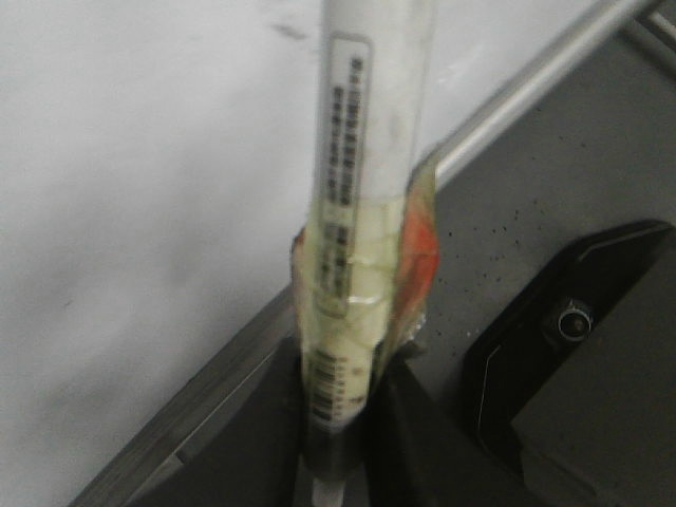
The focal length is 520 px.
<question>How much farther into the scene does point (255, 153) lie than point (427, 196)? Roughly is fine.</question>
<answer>~75 mm</answer>
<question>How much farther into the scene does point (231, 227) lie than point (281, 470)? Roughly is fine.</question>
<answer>~122 mm</answer>
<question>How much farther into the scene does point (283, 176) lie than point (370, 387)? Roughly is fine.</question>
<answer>~91 mm</answer>
